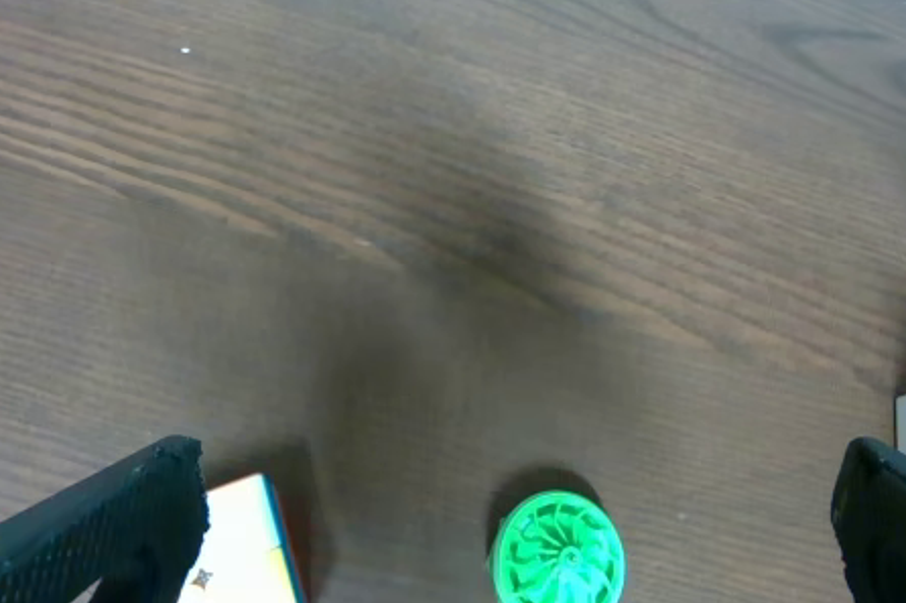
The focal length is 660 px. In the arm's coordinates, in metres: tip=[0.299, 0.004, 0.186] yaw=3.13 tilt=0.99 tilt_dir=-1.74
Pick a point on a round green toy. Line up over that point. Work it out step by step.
Round green toy: at (557, 547)
Spot straight below the gripper: (396, 560)
Error right in the image ≈ 0.059 m
Error up in the image ≈ 0.004 m
Image right, in the arm's axes = (cos(yaw), sin(yaw)) = (cos(3.13), sin(3.13)) = (-1.000, 0.012)
Image up, in the arm's axes = (-sin(yaw), cos(yaw)) = (-0.012, -1.000)
Move = error right · image right + error up · image up = 0.059 · (-1.000, 0.012) + 0.004 · (-0.012, -1.000) = (-0.059, -0.003) m
Goal = tip + move = (0.299, 0.004) + (-0.059, -0.003) = (0.240, 0.001) m
Distance to move = √((-0.059)² + (-0.003)²) = 0.059 m
Lined up before the move (within 0.02 m)? 0.059 ≥ 0.02, so no
